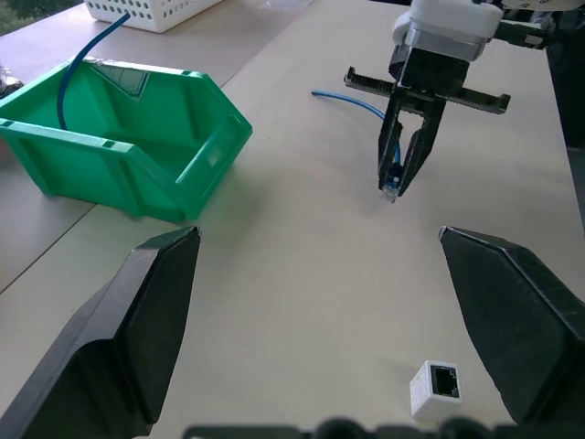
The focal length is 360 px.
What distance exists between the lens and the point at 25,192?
12.09 inches

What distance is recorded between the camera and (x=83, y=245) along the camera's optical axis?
272 mm

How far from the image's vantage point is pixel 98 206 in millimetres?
299

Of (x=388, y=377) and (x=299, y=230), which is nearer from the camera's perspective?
(x=388, y=377)

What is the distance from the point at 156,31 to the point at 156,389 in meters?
0.600

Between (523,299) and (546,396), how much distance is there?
1.7cm

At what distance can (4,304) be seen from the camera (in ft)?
0.783

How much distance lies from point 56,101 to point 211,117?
0.437 ft

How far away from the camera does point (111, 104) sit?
0.353m

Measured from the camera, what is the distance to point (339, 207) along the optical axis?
11.92 inches

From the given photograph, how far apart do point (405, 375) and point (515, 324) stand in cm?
16.0

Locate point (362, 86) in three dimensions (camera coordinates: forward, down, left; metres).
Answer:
(0.292, -0.109, -0.057)

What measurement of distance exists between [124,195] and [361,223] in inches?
7.37

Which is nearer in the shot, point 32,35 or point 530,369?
point 530,369

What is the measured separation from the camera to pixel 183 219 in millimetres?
287

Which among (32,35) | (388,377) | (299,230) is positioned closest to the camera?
(388,377)

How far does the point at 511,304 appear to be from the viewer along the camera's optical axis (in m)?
0.073

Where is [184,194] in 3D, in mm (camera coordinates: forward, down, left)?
(265, -19, 80)

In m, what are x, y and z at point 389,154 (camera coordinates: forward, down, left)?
(0.276, -0.051, -0.074)

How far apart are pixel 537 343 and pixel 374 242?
0.699 feet

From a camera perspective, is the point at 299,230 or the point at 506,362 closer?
the point at 506,362

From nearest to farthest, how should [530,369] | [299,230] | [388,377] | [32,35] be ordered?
1. [530,369]
2. [388,377]
3. [299,230]
4. [32,35]

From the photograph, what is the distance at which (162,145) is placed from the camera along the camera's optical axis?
0.357 meters
